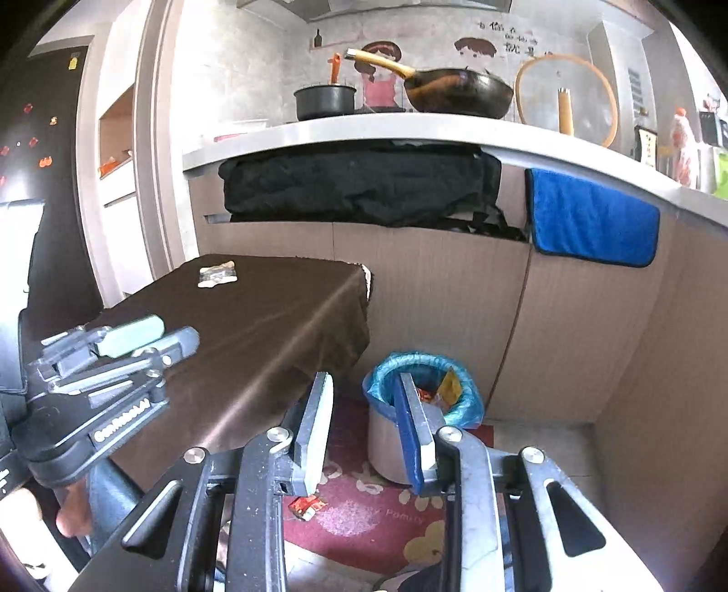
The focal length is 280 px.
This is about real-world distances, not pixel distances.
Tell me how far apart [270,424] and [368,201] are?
44.8 cm

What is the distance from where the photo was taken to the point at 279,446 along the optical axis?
0.235 feet

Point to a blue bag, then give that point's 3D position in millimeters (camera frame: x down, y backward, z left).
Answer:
(468, 400), at (195, -541, -224)

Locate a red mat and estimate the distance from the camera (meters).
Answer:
(364, 514), 0.563 meters

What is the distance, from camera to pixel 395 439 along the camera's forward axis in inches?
22.09

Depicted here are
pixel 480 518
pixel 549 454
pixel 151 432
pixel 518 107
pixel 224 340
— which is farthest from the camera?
pixel 549 454

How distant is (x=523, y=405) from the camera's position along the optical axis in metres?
0.662

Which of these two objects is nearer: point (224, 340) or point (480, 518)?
point (480, 518)

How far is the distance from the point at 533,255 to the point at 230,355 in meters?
0.569

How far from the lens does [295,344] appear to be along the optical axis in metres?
0.386

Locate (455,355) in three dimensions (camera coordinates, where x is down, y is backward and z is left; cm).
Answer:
(11.8, -67.1, -23.4)

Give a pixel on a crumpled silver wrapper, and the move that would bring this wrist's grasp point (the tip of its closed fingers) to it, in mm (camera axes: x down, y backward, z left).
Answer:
[217,275], offset (-111, -456, 334)

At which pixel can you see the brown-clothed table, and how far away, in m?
(255, 328), 0.405 m

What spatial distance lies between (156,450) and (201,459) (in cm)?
23.8

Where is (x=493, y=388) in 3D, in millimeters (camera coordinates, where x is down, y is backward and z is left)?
(213, -670, -349)

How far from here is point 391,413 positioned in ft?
1.673

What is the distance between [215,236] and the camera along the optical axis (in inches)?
30.00

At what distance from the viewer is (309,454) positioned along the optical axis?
0.235 ft

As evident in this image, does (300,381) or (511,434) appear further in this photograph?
(511,434)

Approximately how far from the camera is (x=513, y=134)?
0.387 meters

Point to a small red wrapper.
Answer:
(307, 506)

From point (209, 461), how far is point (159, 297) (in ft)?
1.997
